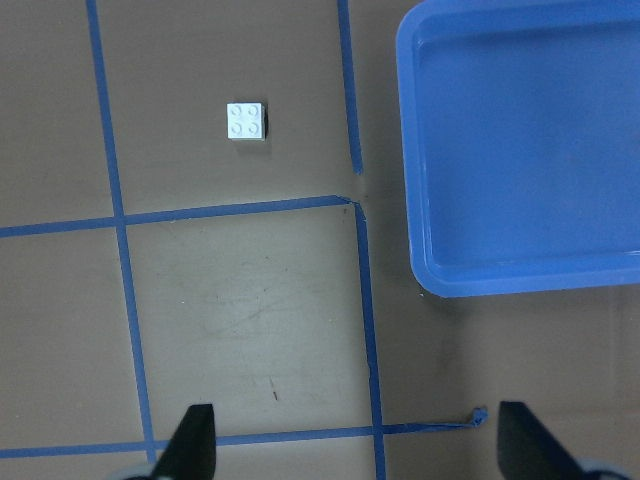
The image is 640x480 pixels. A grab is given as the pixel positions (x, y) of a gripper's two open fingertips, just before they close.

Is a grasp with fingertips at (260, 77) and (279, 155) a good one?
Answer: No

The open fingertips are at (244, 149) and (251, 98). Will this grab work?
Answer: Yes

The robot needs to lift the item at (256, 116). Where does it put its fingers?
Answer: [[220, 123], [275, 123]]

